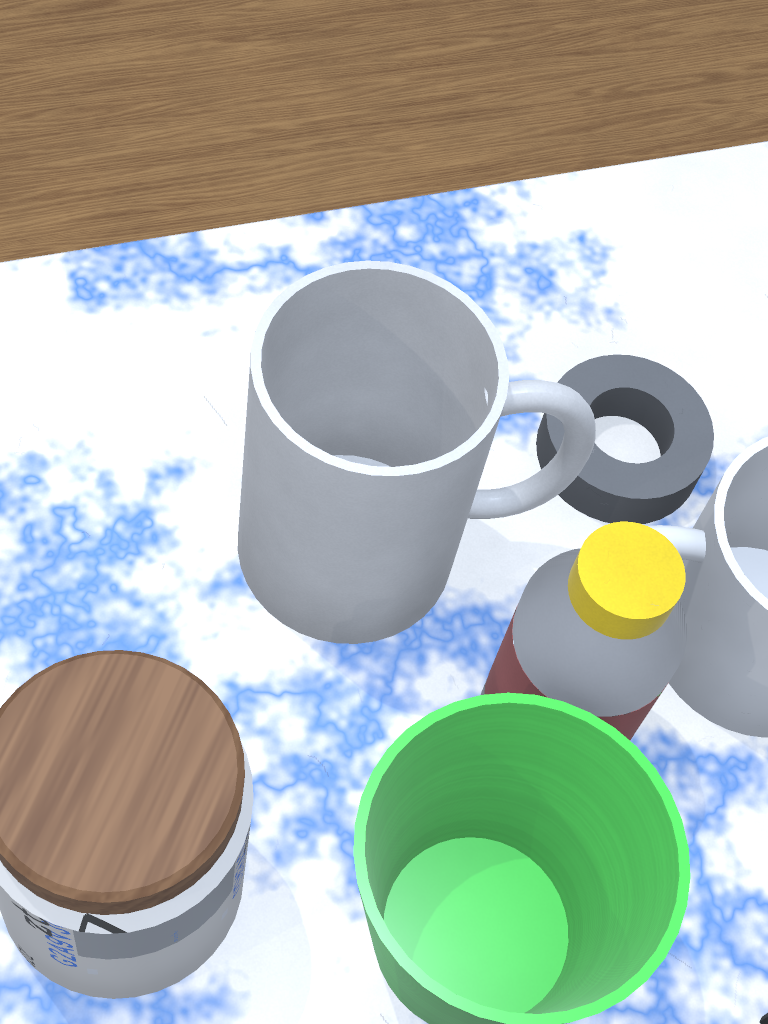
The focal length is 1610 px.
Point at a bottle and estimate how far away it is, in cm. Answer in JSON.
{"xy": [599, 627], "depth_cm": 44.2}
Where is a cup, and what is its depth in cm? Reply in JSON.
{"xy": [518, 863], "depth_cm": 50.6}
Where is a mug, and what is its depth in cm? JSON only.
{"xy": [384, 404], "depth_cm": 54.1}
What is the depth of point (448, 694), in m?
0.536
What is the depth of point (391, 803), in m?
0.454
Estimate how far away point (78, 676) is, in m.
0.420
